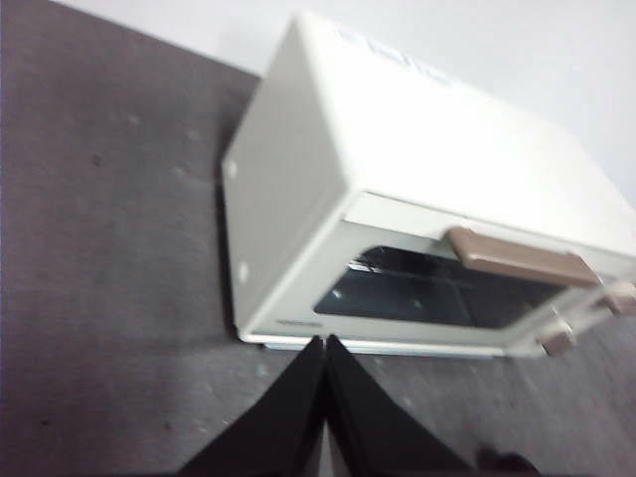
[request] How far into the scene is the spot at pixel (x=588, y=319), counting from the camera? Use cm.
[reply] Roughly 46.0 centimeters.
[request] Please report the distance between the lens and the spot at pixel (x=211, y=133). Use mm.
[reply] Roughly 553 millimeters.
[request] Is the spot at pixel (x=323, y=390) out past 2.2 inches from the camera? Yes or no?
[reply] Yes.
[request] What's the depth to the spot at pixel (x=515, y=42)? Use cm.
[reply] Roughly 67.7 centimeters.
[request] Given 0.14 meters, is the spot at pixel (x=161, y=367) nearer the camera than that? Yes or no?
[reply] No.
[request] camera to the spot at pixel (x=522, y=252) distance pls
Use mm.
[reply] Roughly 304 millimeters.
